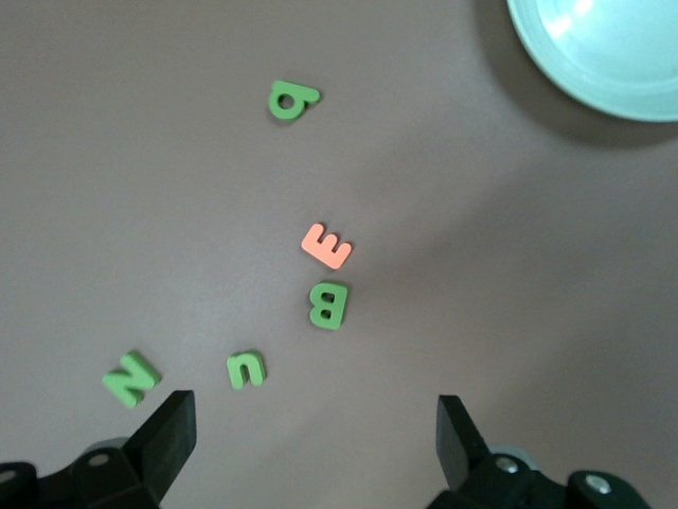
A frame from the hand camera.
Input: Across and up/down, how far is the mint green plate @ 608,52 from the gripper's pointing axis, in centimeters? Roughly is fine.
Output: The gripper should go 19 centimeters to the right and 19 centimeters up.
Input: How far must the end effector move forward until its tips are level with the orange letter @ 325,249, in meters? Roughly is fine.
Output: 0.13 meters from the fingertips.
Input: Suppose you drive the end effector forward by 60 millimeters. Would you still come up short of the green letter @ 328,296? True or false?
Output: True.
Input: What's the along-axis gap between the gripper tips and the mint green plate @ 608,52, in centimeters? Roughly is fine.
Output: 12 centimeters.
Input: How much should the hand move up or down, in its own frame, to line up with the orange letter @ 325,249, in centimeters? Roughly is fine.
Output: In the end effector's frame, the vertical correction needed to align with the orange letter @ 325,249 is 6 centimeters up.
